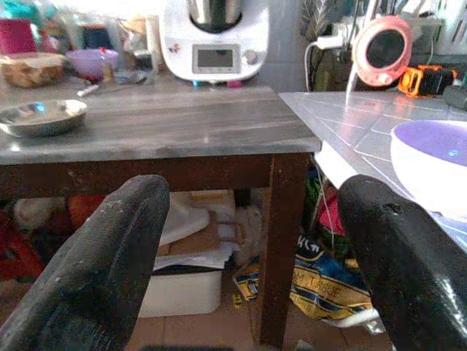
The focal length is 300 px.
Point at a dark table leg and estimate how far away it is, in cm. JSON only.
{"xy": [286, 193], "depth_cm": 47.3}
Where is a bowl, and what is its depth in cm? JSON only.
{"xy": [430, 144], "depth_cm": 29.1}
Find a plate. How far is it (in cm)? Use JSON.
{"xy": [55, 123], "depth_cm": 42.8}
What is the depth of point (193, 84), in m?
0.760
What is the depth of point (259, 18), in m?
0.758
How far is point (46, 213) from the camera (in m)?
0.956
